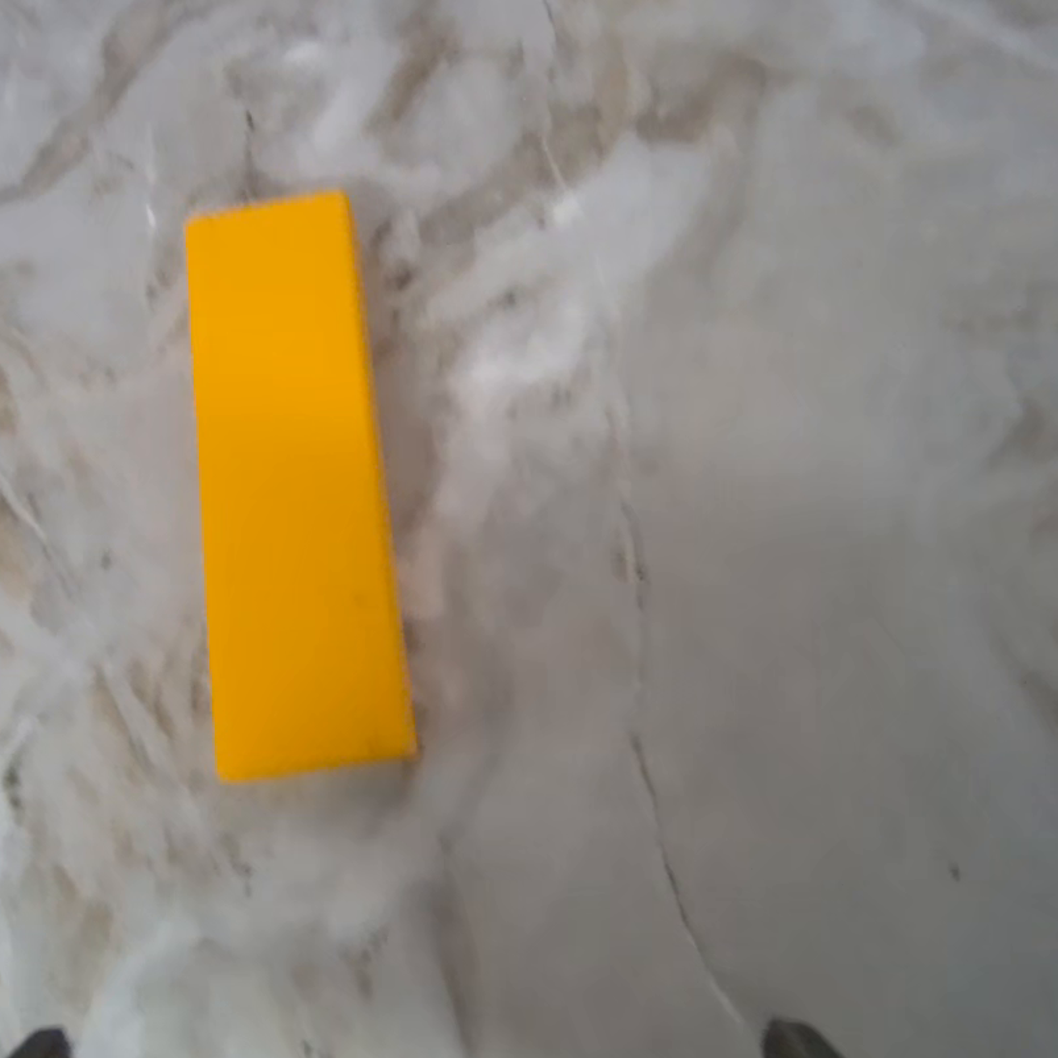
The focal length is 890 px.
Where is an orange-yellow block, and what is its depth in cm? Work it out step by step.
Position in the image: (305, 643)
Edges: (250, 207), (318, 769)
Size in pixels = √((318 - 250)² + (769 - 207)²) = 566 px
Physical size ≈ 8.9 cm
Depth = focal length × physical size / size in pixels = 890 × 8.9 / 566 = 14.0 cm
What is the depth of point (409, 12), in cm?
17.8
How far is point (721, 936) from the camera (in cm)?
13.2
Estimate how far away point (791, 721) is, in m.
0.139
